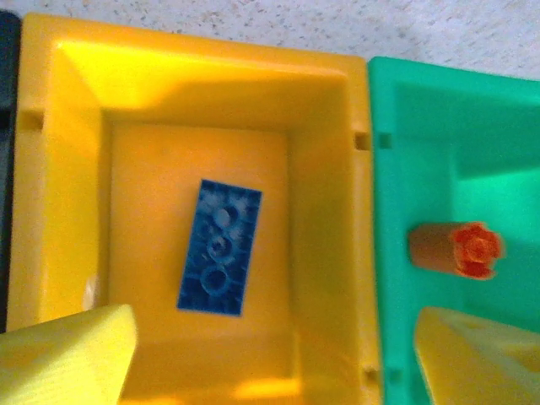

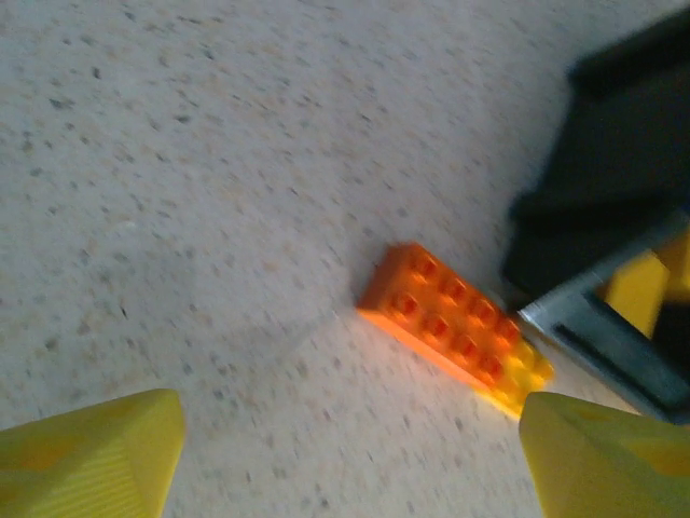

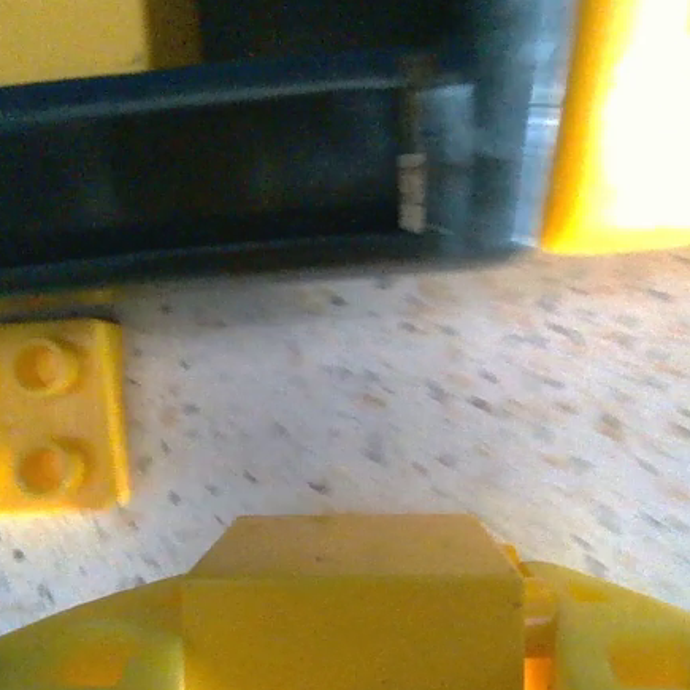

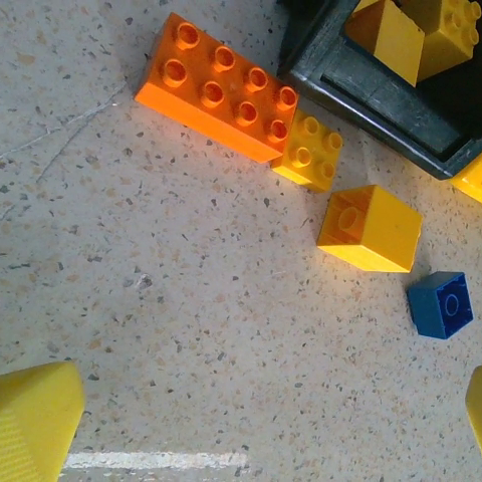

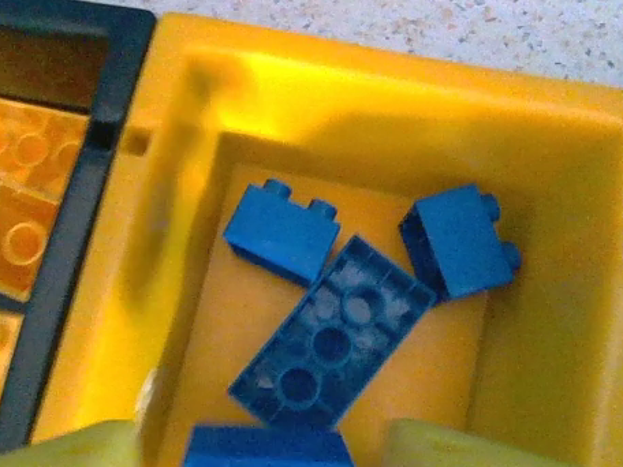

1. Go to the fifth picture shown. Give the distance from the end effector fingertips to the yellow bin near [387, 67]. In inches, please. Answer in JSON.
{"result_in": 3}
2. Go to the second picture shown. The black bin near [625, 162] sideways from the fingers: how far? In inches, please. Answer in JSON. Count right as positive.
{"right_in": 4}
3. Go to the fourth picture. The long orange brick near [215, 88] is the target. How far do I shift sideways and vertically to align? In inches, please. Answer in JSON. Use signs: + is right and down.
{"right_in": -1, "down_in": -2}
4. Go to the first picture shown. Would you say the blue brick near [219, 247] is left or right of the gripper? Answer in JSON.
{"result": "left"}
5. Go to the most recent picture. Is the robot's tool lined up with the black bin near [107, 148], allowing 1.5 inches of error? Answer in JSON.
{"result": false}
